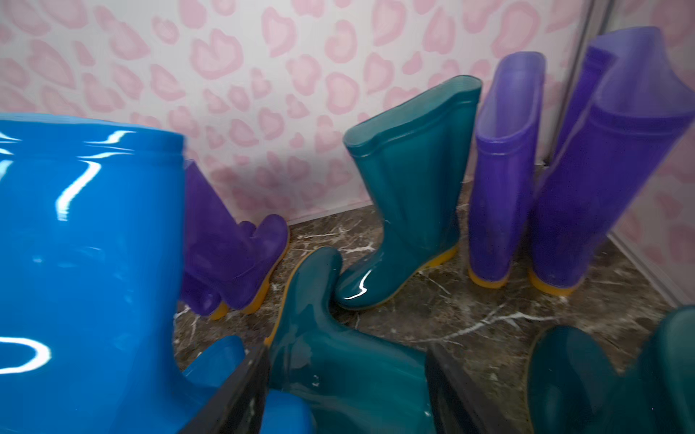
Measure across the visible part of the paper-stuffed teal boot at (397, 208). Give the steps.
True size ≈ 29.6 cm
Endpoints: (384, 300), (414, 97)
Size in pixels = √((414 − 384)² + (300 − 97)²) = 205 px
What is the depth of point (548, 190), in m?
0.282
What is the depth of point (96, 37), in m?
0.421
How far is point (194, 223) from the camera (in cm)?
39.5
